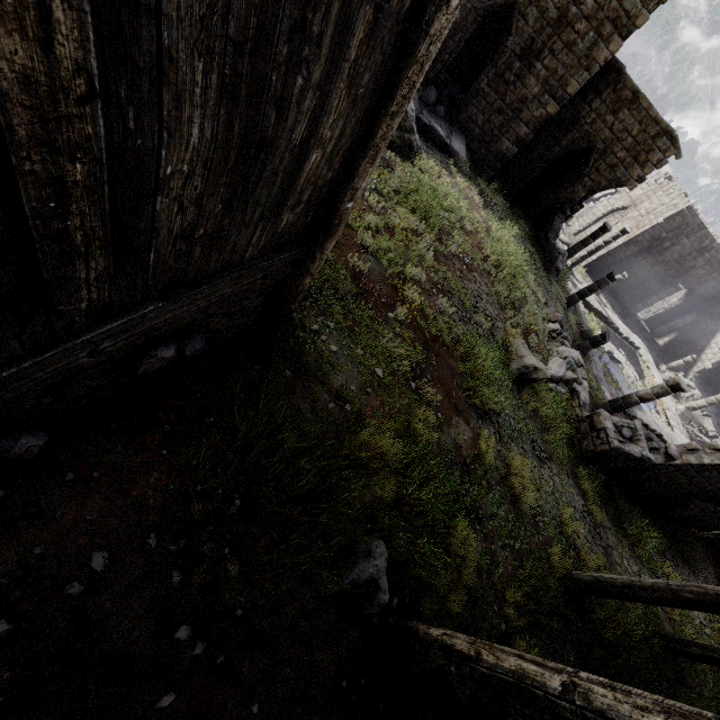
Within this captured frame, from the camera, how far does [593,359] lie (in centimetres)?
1925

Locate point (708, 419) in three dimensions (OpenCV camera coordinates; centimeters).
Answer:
(2519, 427, 2605)

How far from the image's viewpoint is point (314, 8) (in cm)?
139

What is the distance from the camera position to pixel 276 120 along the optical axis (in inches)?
65.2

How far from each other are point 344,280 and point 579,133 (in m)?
17.3

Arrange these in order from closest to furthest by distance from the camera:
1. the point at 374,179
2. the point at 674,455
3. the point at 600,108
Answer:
the point at 374,179 → the point at 674,455 → the point at 600,108

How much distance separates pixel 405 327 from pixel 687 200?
28949 millimetres

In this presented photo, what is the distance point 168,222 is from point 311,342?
297cm

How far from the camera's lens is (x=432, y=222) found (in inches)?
366

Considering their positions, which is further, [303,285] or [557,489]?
[557,489]

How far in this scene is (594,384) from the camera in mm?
16969

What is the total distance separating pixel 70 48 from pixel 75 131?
0.20 metres

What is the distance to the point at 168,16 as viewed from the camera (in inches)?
41.5

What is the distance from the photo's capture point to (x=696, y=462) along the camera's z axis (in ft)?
37.4

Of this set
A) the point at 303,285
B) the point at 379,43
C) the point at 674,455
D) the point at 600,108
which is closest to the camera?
the point at 379,43

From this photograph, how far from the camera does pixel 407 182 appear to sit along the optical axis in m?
9.52

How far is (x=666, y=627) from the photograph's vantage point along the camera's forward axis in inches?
414

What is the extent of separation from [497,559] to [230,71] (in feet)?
24.7

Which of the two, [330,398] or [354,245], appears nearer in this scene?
[330,398]

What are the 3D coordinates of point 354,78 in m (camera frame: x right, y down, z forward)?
(-0.03, -1.48, 1.90)

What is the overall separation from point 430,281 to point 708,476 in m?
12.1

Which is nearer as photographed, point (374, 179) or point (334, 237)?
point (334, 237)

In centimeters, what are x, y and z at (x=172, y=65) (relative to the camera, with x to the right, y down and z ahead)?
(-60, -95, 116)
